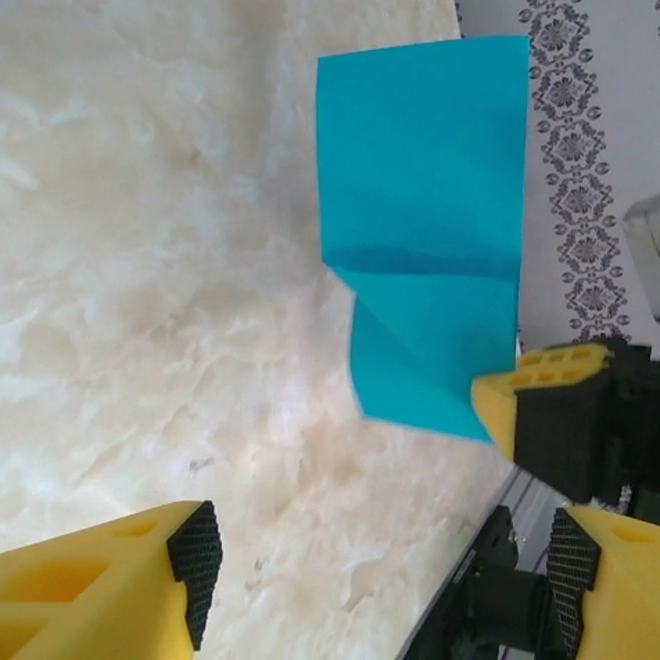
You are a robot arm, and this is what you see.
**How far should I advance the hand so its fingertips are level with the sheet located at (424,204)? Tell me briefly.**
6.7 inches from the fingertips.

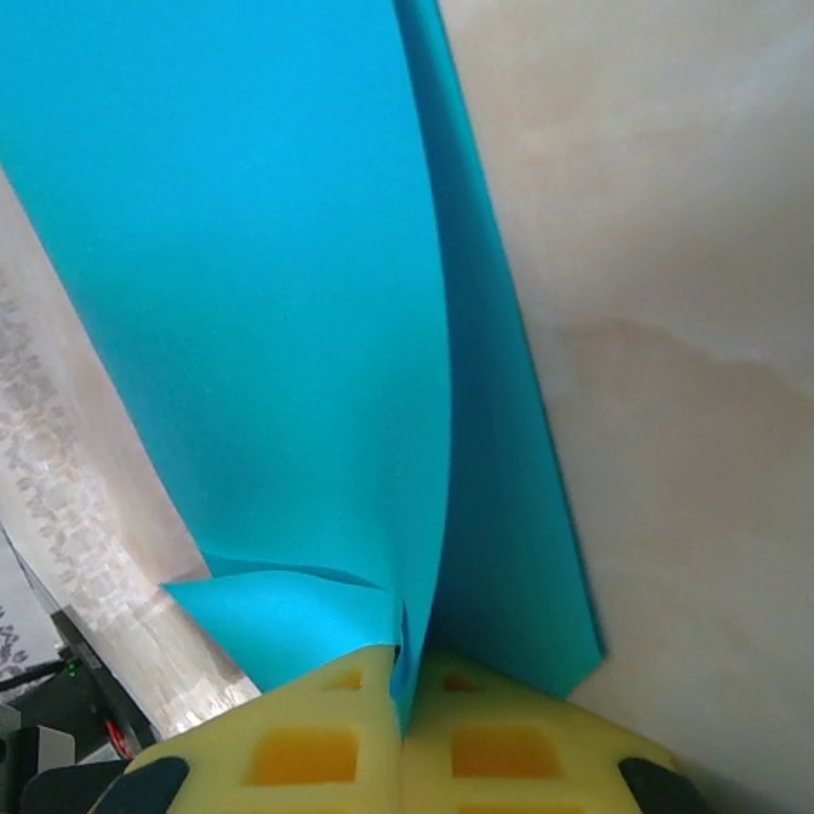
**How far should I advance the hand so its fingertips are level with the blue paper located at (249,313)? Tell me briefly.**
0.7 inches from the fingertips.

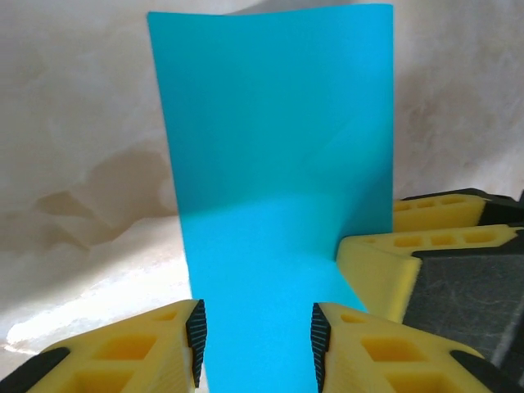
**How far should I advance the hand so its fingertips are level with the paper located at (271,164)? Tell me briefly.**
2.1 inches from the fingertips.

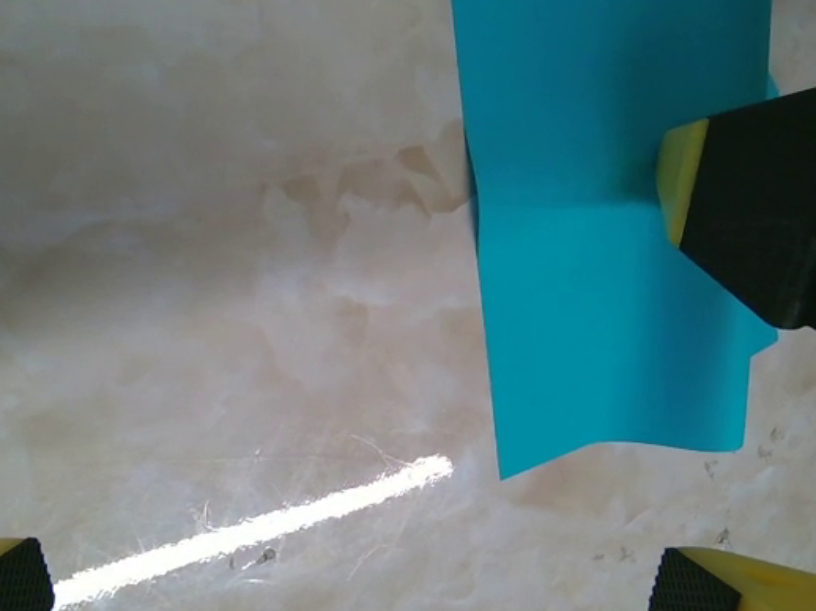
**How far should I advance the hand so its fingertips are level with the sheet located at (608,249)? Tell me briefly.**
5.6 inches from the fingertips.

